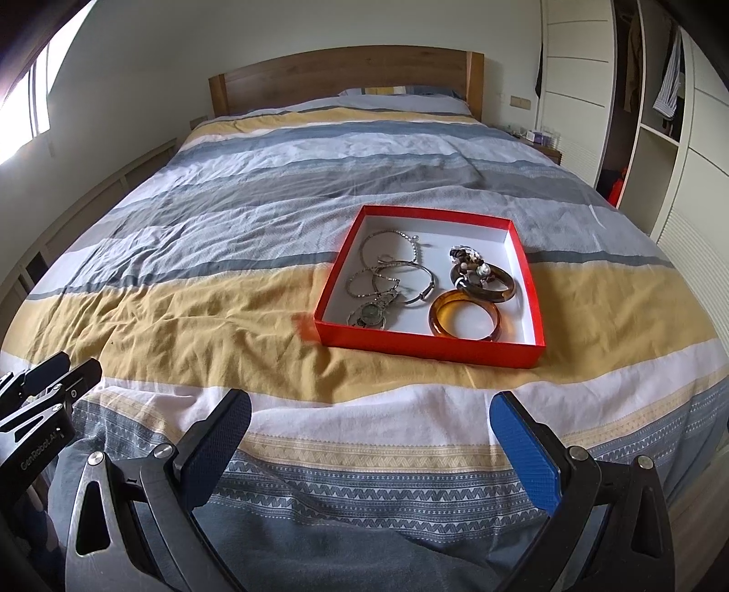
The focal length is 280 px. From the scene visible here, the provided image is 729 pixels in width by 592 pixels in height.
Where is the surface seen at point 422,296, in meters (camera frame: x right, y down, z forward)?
(0.054, -0.015, 0.293)

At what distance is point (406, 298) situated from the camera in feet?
0.971

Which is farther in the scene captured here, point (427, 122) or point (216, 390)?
point (427, 122)

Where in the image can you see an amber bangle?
[464,314]

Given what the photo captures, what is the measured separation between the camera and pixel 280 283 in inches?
12.09

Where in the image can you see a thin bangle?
(391, 273)

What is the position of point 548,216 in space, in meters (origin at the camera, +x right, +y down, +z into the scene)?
(0.312, -0.166, 0.402)

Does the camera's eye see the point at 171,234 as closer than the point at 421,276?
No

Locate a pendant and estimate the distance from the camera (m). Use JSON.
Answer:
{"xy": [372, 313], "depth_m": 0.284}

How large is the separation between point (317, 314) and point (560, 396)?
8.82 inches

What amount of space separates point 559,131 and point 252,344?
6.874 ft

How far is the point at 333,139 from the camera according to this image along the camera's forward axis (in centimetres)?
83.7

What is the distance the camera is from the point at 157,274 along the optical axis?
34.7 cm

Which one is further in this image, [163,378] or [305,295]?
[305,295]

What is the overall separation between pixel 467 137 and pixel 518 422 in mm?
1059

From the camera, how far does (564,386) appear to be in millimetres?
197

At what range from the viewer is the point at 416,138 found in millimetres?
786

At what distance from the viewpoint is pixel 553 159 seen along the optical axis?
53.16 inches

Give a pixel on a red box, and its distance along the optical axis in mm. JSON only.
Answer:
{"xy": [412, 340], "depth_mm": 227}

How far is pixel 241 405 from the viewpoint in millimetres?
93

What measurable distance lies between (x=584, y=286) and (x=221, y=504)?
438mm
